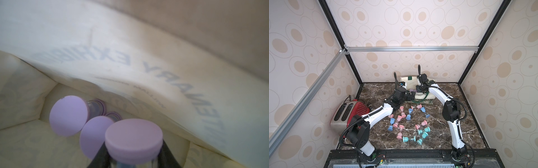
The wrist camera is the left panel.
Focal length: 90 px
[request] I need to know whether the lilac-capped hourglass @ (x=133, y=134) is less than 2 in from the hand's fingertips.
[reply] yes
